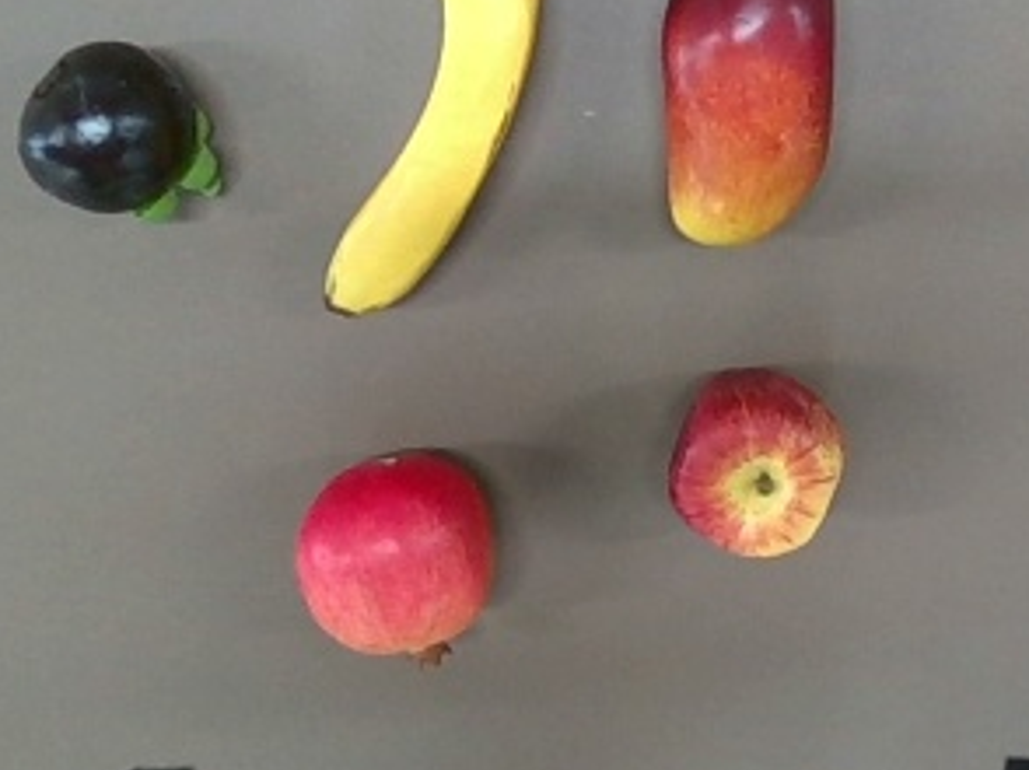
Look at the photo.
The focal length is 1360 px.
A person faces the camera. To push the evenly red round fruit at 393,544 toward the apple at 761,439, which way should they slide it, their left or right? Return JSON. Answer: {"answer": "left"}
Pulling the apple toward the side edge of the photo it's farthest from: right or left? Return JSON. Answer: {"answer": "left"}
